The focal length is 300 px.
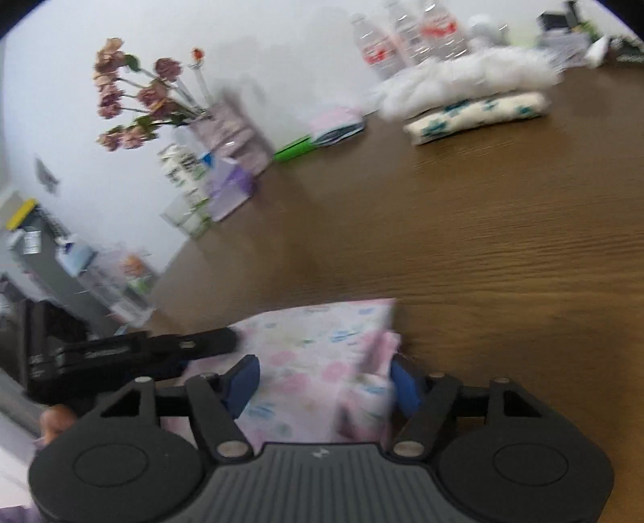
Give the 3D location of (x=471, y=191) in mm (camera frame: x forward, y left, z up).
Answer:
(228, -131, 85)

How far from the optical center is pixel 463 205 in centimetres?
22.4

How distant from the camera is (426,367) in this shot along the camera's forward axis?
0.513 feet

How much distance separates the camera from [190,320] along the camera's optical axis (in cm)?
38.2

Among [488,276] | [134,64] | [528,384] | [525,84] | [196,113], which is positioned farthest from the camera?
[196,113]

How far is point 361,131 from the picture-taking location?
0.522 meters

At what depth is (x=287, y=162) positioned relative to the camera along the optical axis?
2.174 feet

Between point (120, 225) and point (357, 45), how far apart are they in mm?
1665

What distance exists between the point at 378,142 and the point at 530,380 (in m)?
0.417

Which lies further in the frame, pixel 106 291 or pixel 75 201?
pixel 75 201

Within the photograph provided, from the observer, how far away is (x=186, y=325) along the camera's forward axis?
0.383 meters

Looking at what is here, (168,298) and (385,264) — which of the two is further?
(168,298)

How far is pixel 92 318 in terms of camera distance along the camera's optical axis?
2.153m

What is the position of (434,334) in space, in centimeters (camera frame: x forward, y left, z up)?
(16.7, -6.6, -2.7)

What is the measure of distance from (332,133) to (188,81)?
0.510 metres

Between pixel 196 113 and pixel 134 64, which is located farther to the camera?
pixel 196 113

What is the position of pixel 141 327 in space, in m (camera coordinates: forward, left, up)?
(0.516, 0.357, -0.075)

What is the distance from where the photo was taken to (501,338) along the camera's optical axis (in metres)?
0.140

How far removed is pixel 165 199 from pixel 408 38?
1.142m

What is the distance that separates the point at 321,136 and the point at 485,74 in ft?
1.230

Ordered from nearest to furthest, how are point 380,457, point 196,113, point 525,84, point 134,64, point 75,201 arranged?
point 380,457 → point 525,84 → point 134,64 → point 196,113 → point 75,201

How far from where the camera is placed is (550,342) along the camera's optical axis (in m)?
0.119
